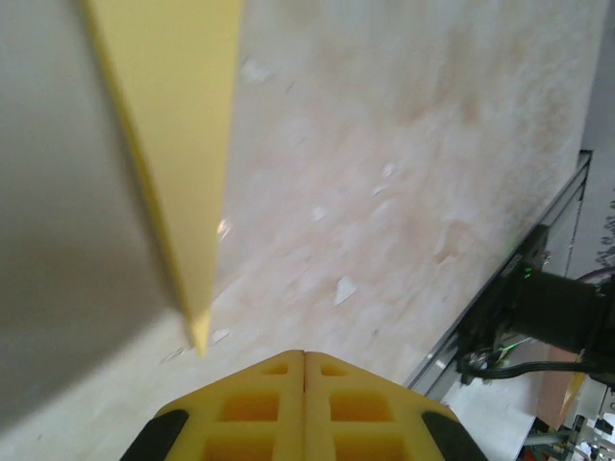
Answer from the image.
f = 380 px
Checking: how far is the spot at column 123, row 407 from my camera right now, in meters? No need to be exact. 0.10 meters
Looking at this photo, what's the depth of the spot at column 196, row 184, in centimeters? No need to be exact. 10 centimeters
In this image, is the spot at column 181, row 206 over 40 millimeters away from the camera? yes
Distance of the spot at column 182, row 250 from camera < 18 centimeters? yes
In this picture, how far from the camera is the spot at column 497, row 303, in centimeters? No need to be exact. 32 centimeters
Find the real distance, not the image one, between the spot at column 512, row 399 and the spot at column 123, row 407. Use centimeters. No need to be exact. 59 centimeters
